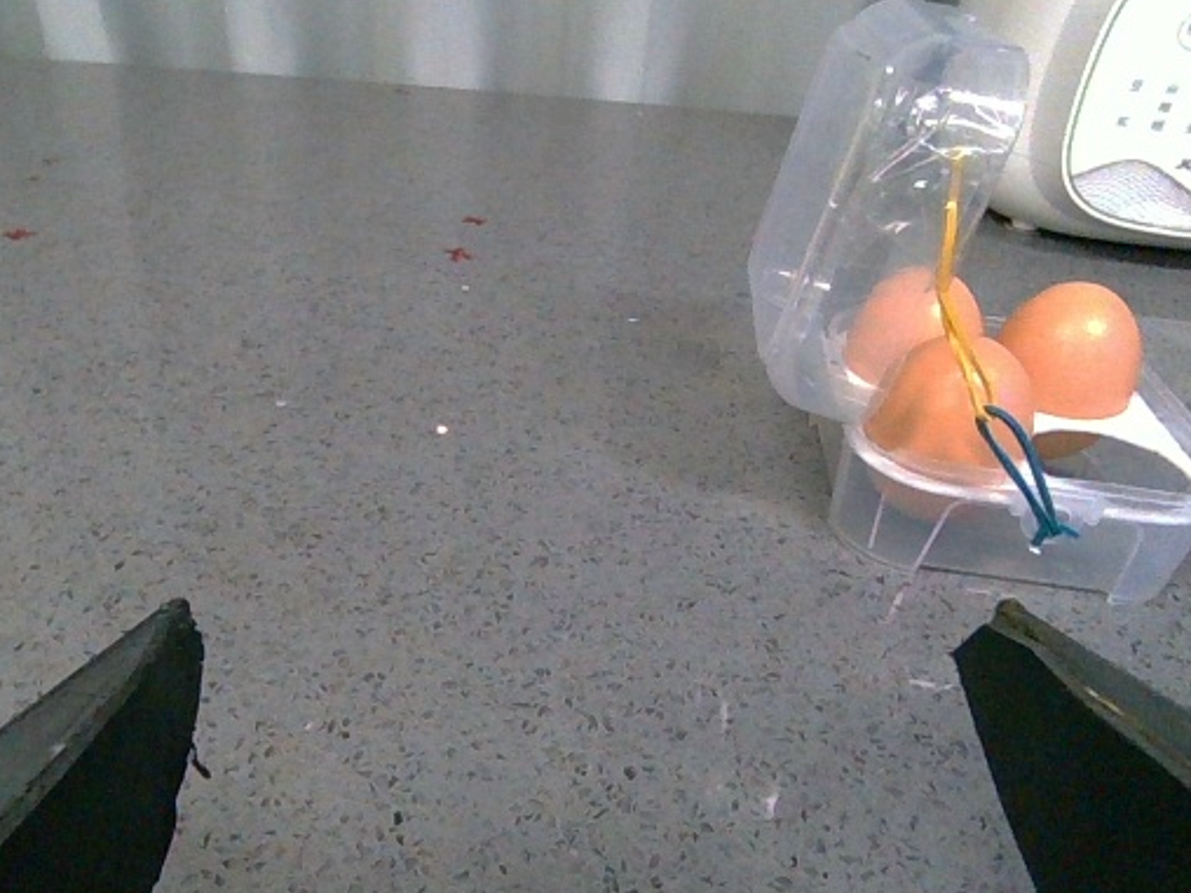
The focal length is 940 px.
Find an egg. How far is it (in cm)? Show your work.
Location: (1074, 336)
Edge pixels: (1046, 291), (1113, 413)
Apparent span = √((1113 − 1046)² + (413 − 291)²) = 139 px
Real span ≈ 4.2 cm
Distance = focal length × real span ÷ apparent span = 940 × 4.2 ÷ 139 = 28.4 cm
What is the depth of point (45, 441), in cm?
29.9
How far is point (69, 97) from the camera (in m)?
0.666
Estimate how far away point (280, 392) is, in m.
0.332
